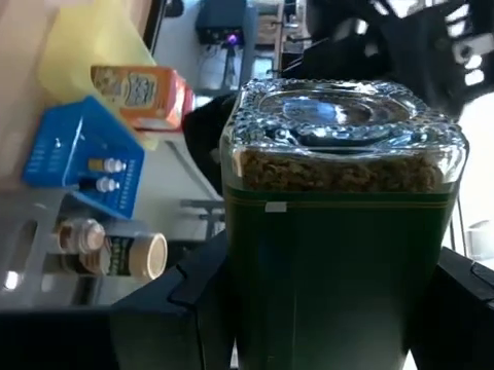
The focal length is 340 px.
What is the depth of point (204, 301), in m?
0.06
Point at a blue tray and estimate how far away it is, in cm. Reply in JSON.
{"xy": [70, 147], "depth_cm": 34.9}
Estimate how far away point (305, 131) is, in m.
0.07
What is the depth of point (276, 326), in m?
0.07
